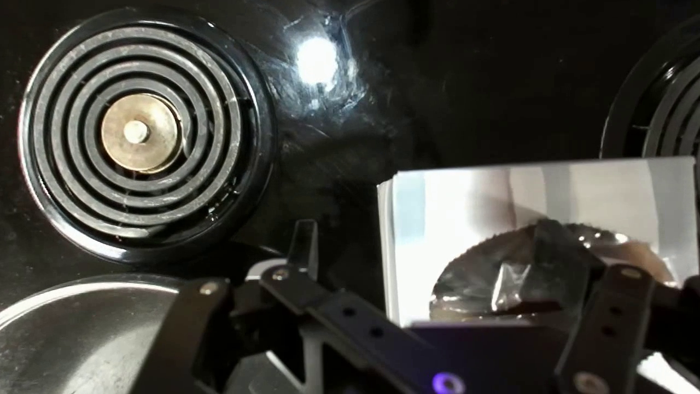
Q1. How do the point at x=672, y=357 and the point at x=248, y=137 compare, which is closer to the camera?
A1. The point at x=672, y=357.

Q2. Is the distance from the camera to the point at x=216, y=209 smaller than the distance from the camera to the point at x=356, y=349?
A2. No.

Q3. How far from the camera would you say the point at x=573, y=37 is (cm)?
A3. 28.4 cm.

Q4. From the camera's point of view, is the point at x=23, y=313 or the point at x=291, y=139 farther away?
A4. The point at x=291, y=139.

